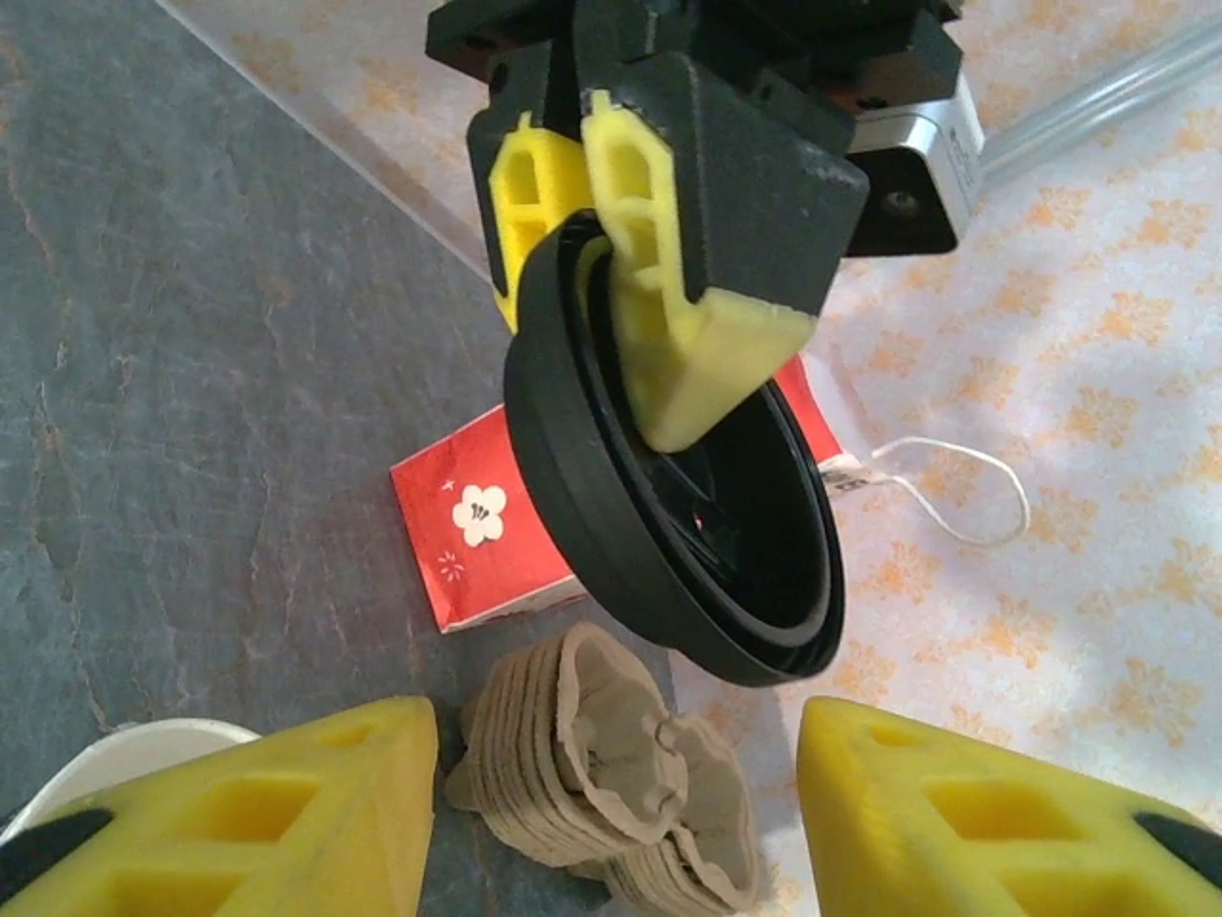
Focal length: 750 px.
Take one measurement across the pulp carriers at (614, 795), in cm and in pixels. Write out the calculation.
Actual span ≈ 11.0 cm
Edge pixels: (560, 869), (676, 714)
Apparent span = √((676 − 560)² + (869 − 714)²) = 194 px
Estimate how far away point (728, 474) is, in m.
0.170
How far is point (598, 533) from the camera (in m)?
0.103
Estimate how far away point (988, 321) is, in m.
0.689
